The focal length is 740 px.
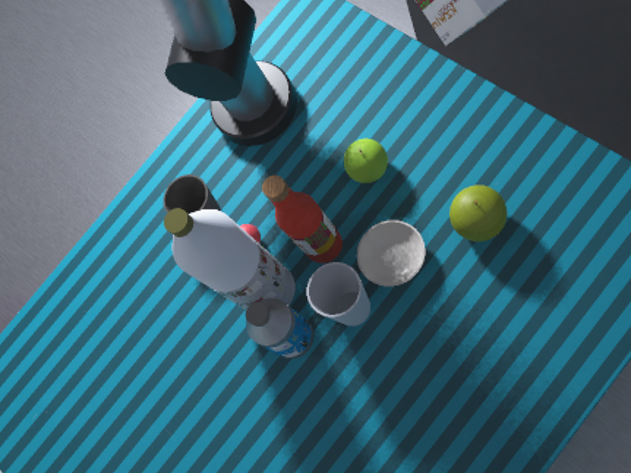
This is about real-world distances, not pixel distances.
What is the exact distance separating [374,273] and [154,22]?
4.586 feet

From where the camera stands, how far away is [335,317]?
978 millimetres

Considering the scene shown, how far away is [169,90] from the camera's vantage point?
2.082 meters

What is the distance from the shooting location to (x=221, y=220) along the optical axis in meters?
0.911

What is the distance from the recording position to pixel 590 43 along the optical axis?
50.58 inches

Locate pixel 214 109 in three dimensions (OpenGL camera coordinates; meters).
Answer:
(-0.167, 0.210, -1.232)

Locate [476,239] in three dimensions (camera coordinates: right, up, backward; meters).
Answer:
(0.226, -0.004, -1.027)

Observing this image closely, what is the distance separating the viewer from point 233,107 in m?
1.169

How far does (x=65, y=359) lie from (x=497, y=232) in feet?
2.327

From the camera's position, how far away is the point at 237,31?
3.440ft

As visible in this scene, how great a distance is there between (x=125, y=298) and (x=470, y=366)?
0.563m

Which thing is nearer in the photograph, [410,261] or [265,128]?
[410,261]

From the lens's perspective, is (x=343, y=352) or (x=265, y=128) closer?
(x=343, y=352)

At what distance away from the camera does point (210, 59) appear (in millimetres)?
1018

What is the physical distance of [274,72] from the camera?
4.008ft

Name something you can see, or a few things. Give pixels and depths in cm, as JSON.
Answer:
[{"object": "bowl", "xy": [391, 252], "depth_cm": 109.5}, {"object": "bottle", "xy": [227, 258], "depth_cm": 90.6}, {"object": "cup", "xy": [189, 195], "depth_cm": 119.6}]

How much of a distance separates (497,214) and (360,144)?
23.2cm
